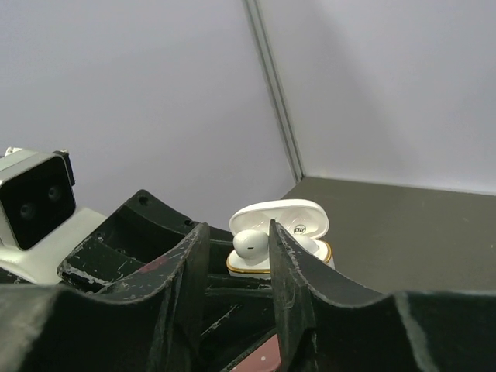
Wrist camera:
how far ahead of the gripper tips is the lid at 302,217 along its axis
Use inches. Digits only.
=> 0.4
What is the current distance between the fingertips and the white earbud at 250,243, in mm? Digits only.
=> 11
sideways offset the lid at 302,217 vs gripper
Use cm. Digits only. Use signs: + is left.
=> -3.2
